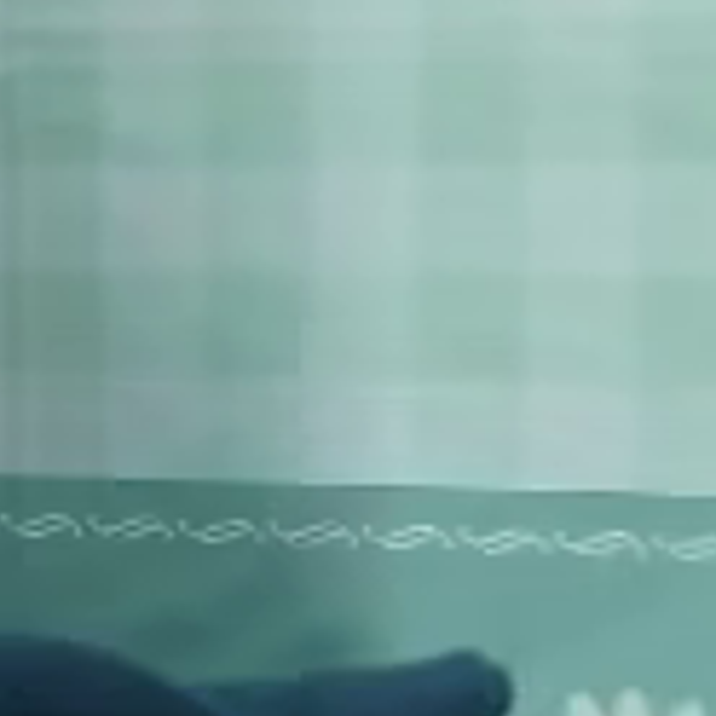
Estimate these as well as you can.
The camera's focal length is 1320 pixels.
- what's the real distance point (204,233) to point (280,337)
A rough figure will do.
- ~2 in
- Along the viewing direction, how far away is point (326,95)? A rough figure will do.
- ~20 in
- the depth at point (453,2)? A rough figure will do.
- ~20 in
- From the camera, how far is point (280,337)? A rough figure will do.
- ~20 in
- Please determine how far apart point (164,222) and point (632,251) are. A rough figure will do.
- ~7 in
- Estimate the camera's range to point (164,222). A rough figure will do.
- ~20 in
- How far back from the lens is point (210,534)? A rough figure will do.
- ~20 in
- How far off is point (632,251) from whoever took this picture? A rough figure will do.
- ~20 in
